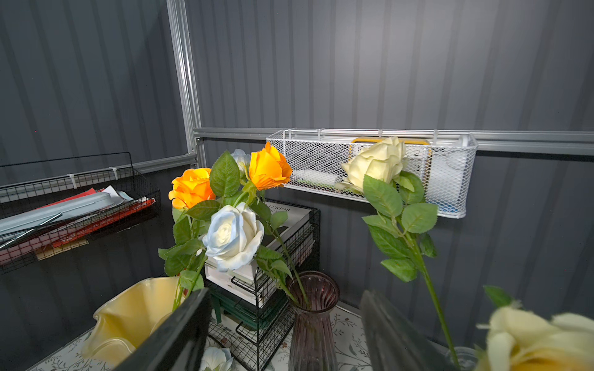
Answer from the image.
[request] If the goal is alignment with the single blue-white rose, is the correct sideways move for the gripper right or left?
[reply] left
[request] Is the straight-line distance from the robot's fingertips to the purple vase at most 20 centimetres?
[reply] No.
[request] Moving the single blue-white rose toward the purple vase: up or down, as seen in the picture?
[reply] down
